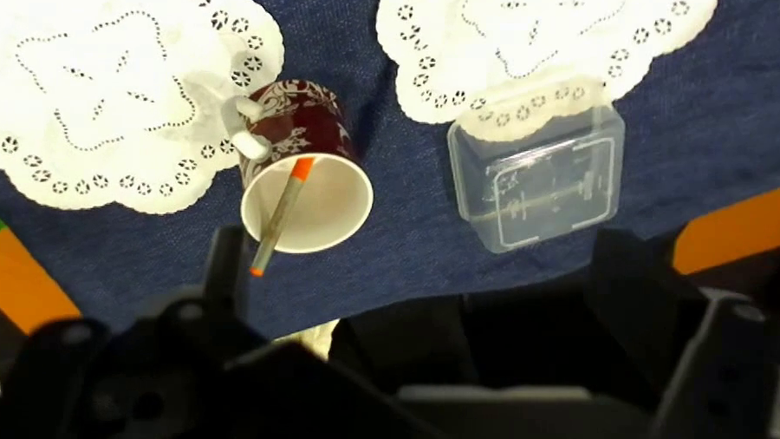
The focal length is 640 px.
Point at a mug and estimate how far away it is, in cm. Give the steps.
Location: (282, 122)
Endpoints: (263, 88), (324, 248)
Span in pixels = √((324 − 263)² + (248 − 88)²) = 171 px
Physical span ≈ 12.5 cm
Distance from the camera = focal length × physical span ÷ span in pixels = 640 × 12.5 ÷ 171 = 46.8 cm
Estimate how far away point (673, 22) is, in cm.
48.6
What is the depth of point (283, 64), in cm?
46.0
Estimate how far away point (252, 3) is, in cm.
42.4
